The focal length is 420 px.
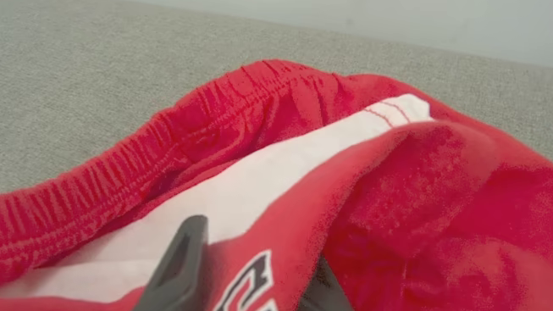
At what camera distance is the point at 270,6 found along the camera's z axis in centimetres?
48.0

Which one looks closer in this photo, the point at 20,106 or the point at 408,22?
the point at 20,106

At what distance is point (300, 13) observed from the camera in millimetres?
472

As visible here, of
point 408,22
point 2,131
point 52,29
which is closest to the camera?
point 2,131

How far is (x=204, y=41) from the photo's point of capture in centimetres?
27.8

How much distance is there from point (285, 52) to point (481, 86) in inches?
4.29

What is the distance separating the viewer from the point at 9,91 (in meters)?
0.263

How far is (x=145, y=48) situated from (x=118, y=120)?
0.077m

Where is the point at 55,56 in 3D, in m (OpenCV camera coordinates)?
(-0.152, -0.068, 0.290)

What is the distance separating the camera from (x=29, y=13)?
0.359 m

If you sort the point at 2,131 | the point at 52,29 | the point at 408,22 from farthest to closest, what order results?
the point at 408,22
the point at 52,29
the point at 2,131

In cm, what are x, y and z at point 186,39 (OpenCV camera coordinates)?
(-6.0, -7.6, 28.5)

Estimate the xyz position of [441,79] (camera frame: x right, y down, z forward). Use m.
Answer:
(0.085, -0.039, 0.226)

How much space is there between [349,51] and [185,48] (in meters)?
0.103

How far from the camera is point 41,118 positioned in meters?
0.235

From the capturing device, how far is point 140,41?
0.289 m

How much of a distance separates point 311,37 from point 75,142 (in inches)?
6.05

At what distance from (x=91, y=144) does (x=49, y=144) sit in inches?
0.98

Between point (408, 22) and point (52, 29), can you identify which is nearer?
point (52, 29)

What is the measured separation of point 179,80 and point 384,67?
4.50 inches

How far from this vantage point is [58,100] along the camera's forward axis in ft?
0.807

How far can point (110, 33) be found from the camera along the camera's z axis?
1.000ft
